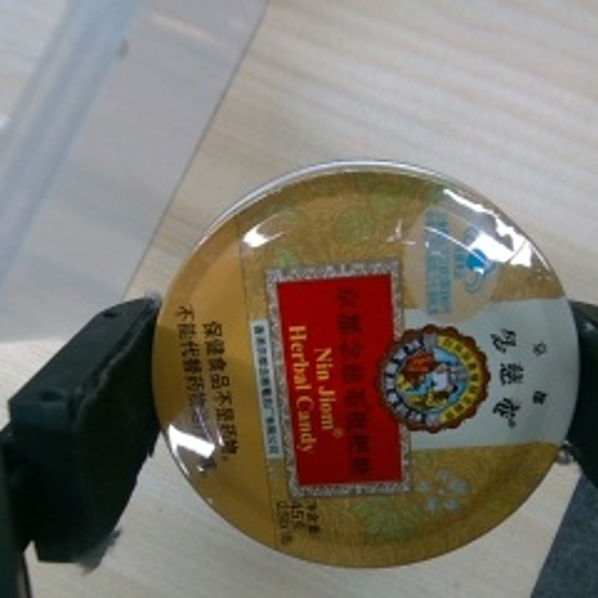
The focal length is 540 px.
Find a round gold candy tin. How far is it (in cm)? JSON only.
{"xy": [365, 362], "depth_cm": 7.6}
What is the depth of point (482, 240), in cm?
7.4
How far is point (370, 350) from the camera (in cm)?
7.6
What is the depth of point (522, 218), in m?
0.21
